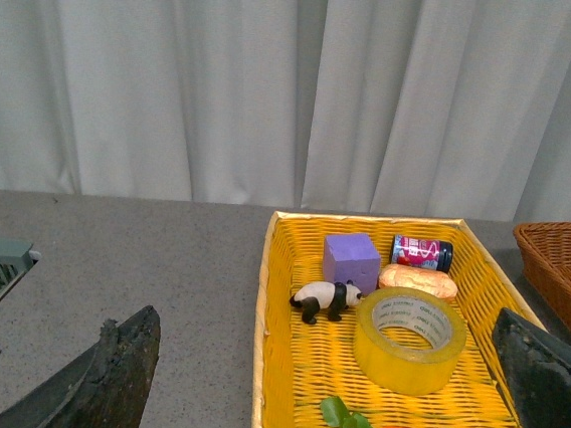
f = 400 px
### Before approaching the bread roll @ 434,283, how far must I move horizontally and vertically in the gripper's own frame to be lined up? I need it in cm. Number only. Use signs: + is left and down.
-16.9, 21.1

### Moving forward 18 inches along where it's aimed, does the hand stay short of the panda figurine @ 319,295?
no

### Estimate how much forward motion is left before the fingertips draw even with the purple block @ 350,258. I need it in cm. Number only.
33.6

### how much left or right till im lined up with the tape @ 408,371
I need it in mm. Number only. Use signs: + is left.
-108

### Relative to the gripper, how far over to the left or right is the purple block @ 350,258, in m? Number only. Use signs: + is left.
-0.069

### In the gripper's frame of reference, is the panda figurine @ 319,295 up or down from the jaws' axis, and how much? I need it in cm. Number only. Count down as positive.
21.4

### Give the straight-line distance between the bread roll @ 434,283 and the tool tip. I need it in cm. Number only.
41.5

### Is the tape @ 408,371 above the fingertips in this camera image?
no

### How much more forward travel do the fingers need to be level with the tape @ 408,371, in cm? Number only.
19.3

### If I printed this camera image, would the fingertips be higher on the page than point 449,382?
yes

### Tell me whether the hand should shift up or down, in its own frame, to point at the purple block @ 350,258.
down

